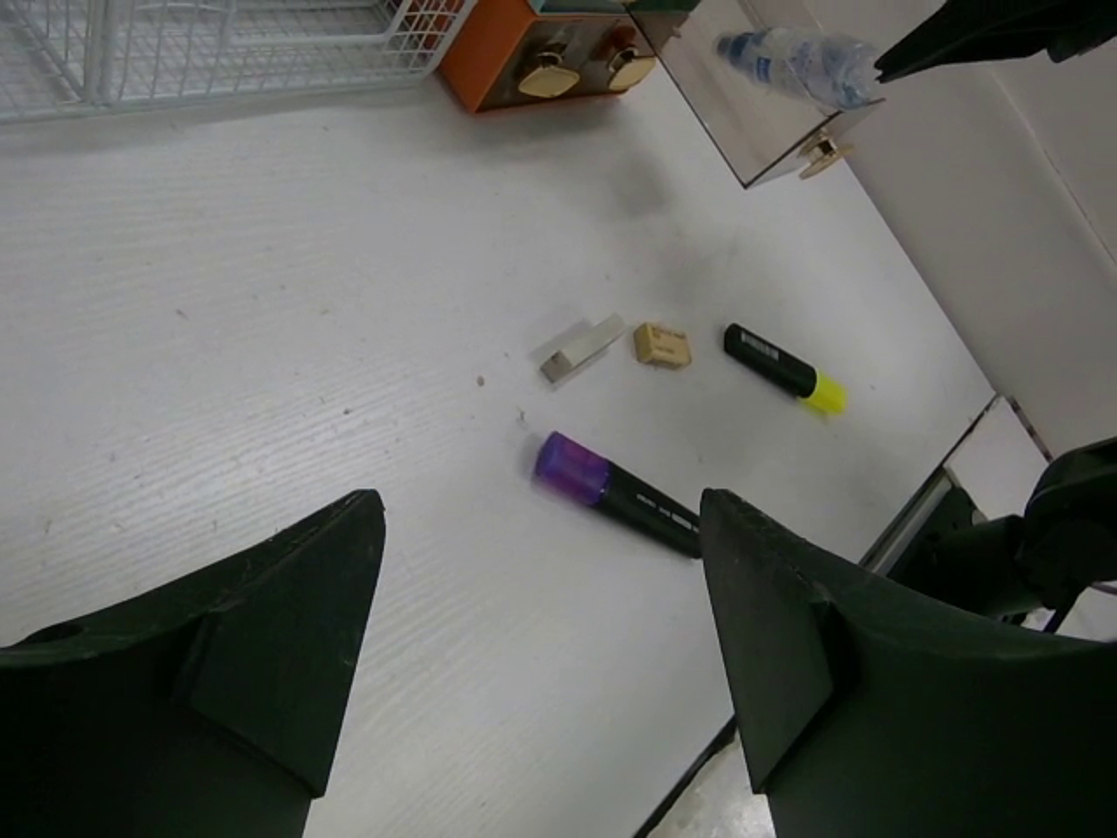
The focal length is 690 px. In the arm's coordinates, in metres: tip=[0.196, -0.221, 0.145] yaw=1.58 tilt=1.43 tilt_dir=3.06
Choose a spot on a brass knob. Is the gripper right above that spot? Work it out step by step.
Brass knob: at (548, 79)
Spot straight below the gripper: (344, 633)
Error right in the picture ≈ 0.057 m
Error up in the picture ≈ 0.317 m
Picture right, in the arm's axes = (cos(yaw), sin(yaw)) = (cos(1.58), sin(1.58)) = (-0.009, 1.000)
Picture up, in the arm's axes = (-sin(yaw), cos(yaw)) = (-1.000, -0.009)
Move = error right * picture right + error up * picture up = 0.057 * (-0.009, 1.000) + 0.317 * (-1.000, -0.009) = (-0.318, 0.054) m
Target = tip + move = (0.196, -0.221) + (-0.318, 0.054) = (-0.122, -0.167) m
Distance to move = sqrt((-0.318)^2 + 0.054^2) = 0.323 m
Lined up (within 0.02 m)? 0.323 >= 0.02, so no
